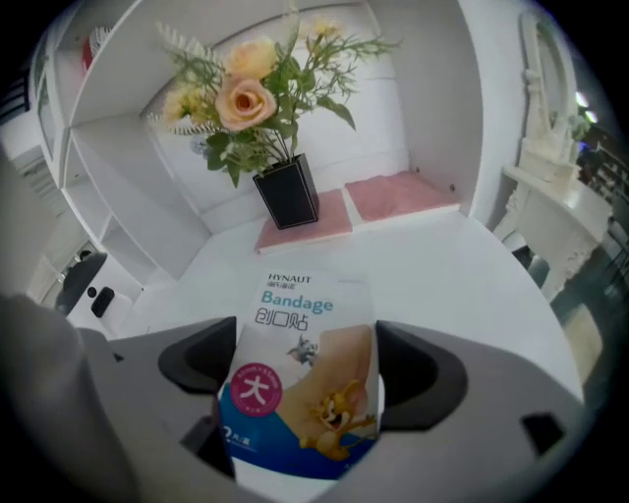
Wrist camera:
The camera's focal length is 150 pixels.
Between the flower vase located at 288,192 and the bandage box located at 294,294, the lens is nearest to the bandage box.
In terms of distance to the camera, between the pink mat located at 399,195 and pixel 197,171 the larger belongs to pixel 197,171.
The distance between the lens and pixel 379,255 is 204 millimeters.
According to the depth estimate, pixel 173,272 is 331 millimeters from the camera.
